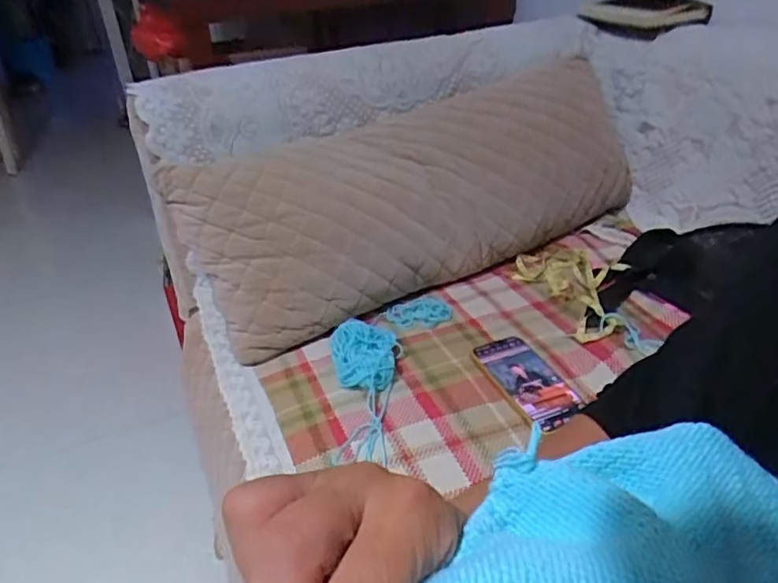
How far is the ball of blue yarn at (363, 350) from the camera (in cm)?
76.2
